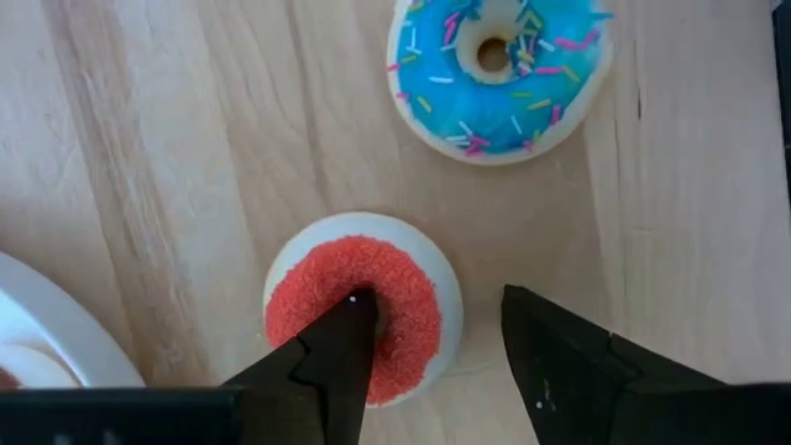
The gripper-frame move from the fingertips to the tiny blue donut at pixel (x=494, y=67) is 0.5 inches to the right, 2.3 inches up and 0.2 inches forward.
With respect to the gripper tips, the lateral displacement of the tiny red donut at pixel (x=402, y=297) is 0.4 inches to the left.
